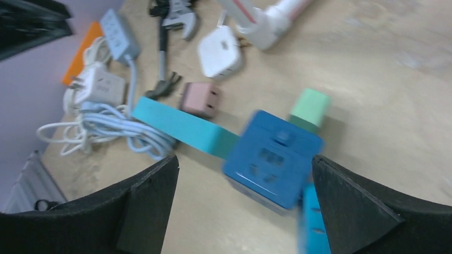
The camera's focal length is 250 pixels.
**Question:** With a dark bar growing down from the image's top, would the plug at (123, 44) stay uncovered longer than the socket cube at (199, 101)?
**Answer:** no

**Question:** Sorting the socket cube at (199, 101) and the plug by pixel row counted from the top, largest first, which ends up first in the list: the socket cube at (199, 101) or the plug?
**Answer:** the socket cube

**Question:** If the image is turned a quarter turn clockwise, does the socket cube at (199, 101) end up higher or lower than the plug?
**Answer:** lower

**Question:** If each half of the frame held a separate inventory, which half's inventory, left or right, would be missing the plug?
**Answer:** right

